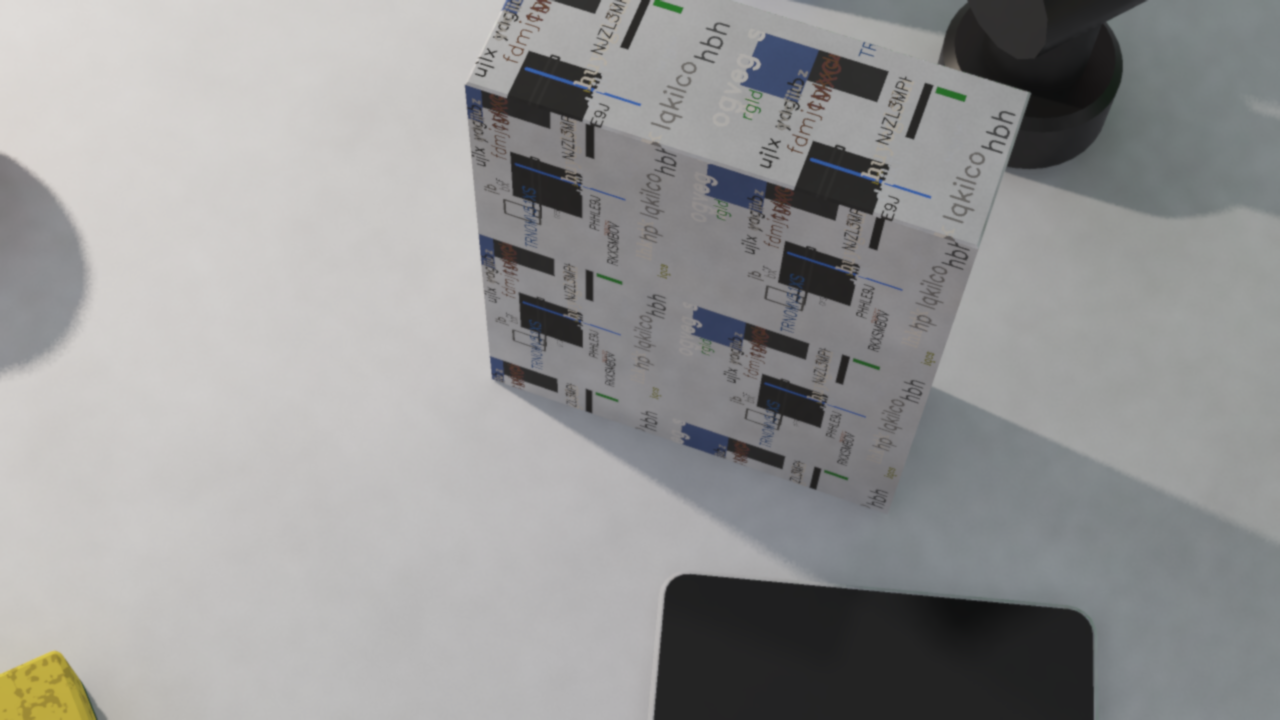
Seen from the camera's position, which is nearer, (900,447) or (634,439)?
(900,447)

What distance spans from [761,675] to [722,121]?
8.65 inches

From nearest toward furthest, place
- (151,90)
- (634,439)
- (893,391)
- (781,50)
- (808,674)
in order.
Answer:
(781,50) < (893,391) < (808,674) < (634,439) < (151,90)

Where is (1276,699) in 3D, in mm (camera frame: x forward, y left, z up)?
(727, -229, -122)

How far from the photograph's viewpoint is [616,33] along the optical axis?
2.004 feet

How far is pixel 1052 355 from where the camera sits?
2.588ft

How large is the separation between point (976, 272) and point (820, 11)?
0.457ft

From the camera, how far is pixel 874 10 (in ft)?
2.830

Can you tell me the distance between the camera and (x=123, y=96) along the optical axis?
2.734 feet

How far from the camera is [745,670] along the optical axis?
71.9 centimetres

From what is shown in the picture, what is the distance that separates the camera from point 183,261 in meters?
0.799

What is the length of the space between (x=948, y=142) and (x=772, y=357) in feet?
0.380

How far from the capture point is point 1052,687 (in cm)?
71.9

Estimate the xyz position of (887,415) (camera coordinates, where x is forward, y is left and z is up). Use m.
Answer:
(0.688, -0.084, -0.019)

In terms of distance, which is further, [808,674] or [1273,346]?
[1273,346]

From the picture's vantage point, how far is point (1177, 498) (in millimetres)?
762

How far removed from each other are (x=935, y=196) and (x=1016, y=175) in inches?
9.84
